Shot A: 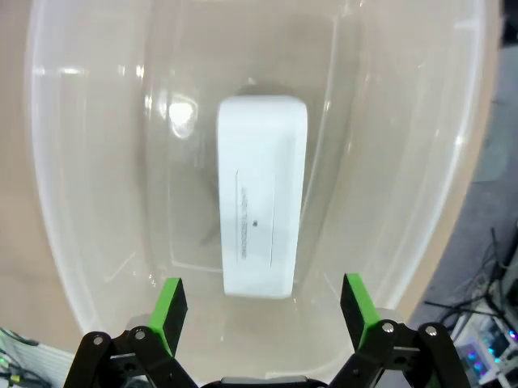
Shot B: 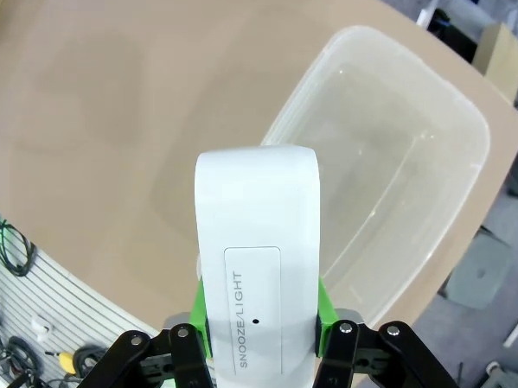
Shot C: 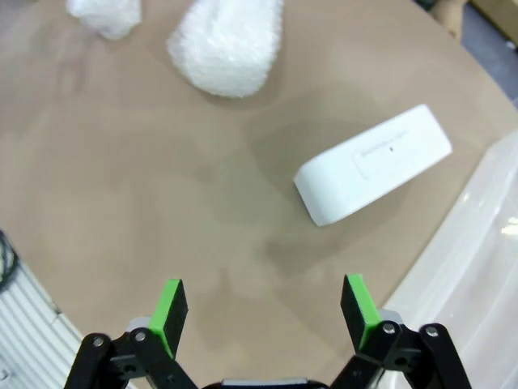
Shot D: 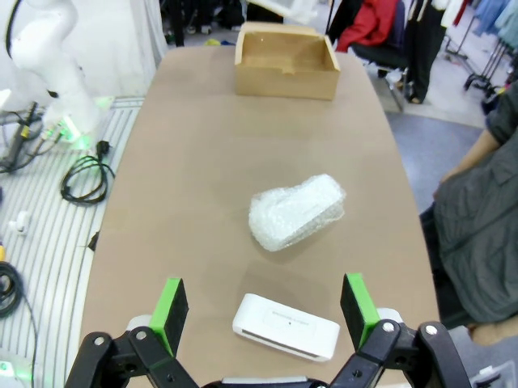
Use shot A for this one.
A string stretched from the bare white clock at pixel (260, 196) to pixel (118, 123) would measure 5 inches.
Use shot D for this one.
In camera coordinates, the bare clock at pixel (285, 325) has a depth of 14 inches.
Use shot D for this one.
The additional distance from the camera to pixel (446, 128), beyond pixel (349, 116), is 55 inches.
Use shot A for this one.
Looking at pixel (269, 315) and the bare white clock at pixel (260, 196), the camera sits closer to the bare white clock at pixel (260, 196).
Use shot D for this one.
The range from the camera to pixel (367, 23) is 73 inches.
